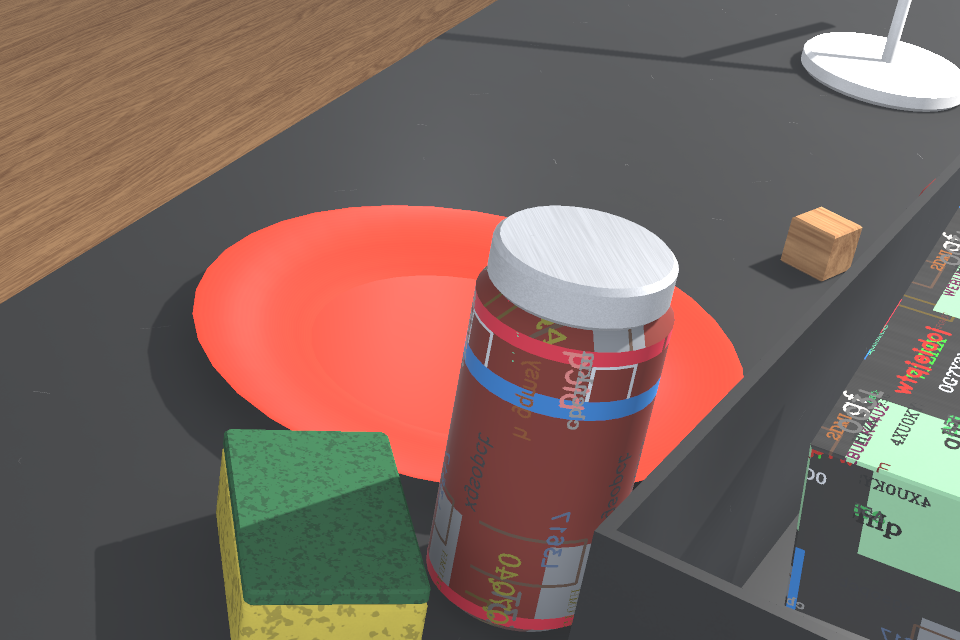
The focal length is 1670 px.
Q1. Camera-to-sponge seen at (317, 538) range (centimetres)?
A1. approximately 53.9 centimeters

Q2. I'd like the distance from the camera to the surface at (327, 495). Measure in centimetres.
A2. approximately 56.0 centimeters

Q3. What depth would a depth sensor at the camera report for the cube seen at (821, 243) (centimetres)?
A3. approximately 84.6 centimeters

Q4. Tell me which of the surface at (193, 89) and the jar seen at (548, 410) is more distant from the lens.
A4. the surface at (193, 89)

Q5. Tell me the distance from the viewpoint to the surface at (74, 483). Measure in centimetres.
A5. approximately 60.4 centimeters

